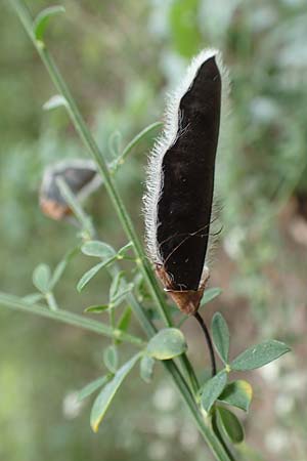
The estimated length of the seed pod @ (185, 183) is 35 millimetres.
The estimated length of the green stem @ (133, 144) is 11 millimetres.
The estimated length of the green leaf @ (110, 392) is 14 millimetres.
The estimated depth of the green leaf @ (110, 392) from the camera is 164 millimetres.
